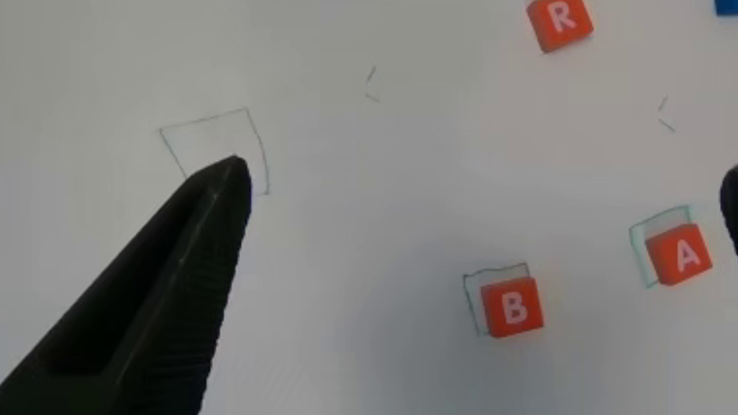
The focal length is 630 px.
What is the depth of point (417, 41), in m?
0.373
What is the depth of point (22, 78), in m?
0.335
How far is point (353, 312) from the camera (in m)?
0.358
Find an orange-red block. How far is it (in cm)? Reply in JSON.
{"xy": [674, 246], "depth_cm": 38.3}
